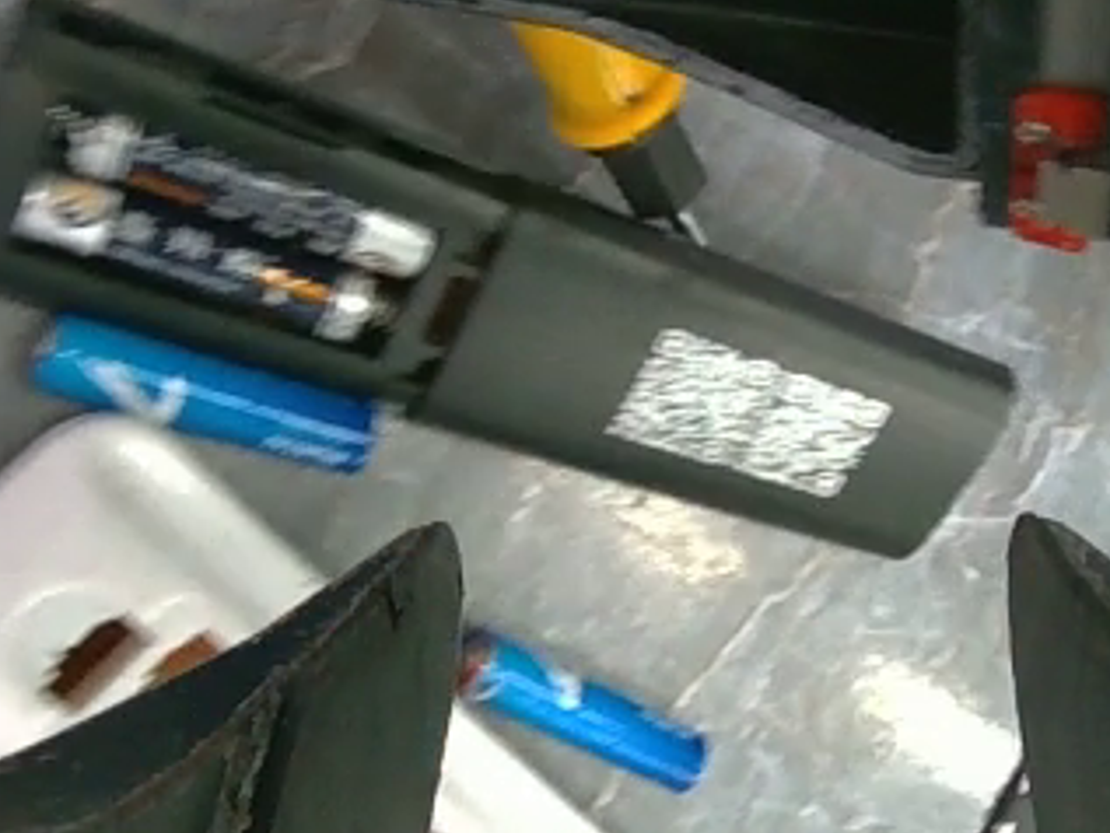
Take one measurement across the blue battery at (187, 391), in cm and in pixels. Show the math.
Real size ≈ 4.2 cm
Opposite edges: (40, 349), (370, 444)
Apparent size = √((370 - 40)² + (444 - 349)²) = 343 px
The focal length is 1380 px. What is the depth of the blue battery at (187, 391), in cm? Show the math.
Distance from the camera = focal length × real size / apparent size = 1380 × 4.2 / 343 = 16.9 cm
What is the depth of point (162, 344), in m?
0.175
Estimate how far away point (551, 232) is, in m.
0.183
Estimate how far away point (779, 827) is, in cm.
23.6
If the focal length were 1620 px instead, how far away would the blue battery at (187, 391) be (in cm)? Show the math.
Distance from the camera = focal length × real size / apparent size = 1620 × 4.2 / 343 = 19.8 cm
